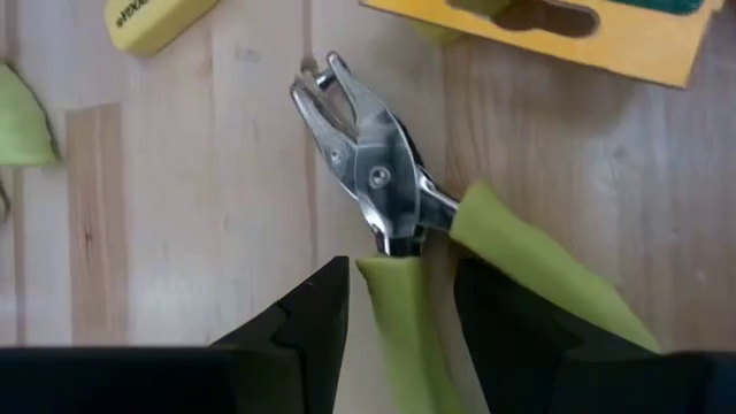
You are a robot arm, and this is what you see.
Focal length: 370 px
Weighing the spot at column 232, row 197 against the spot at column 327, row 278 for camera distance, the nearer is the spot at column 327, row 278.
In this image, the depth of the spot at column 244, row 191 is roughly 131 mm.
Measured in 3D, the distance from the spot at column 434, row 48 to the spot at column 244, row 191 is 78 mm.
Taking depth into account, the spot at column 549, row 63 and the spot at column 611, row 263 are 52 mm apart.
Comparing the spot at column 194, row 314 with the spot at column 611, row 263, the object at greater depth is the spot at column 194, row 314.
Straight-line distance, the spot at column 327, row 278 to the spot at column 232, row 197: 63 mm.
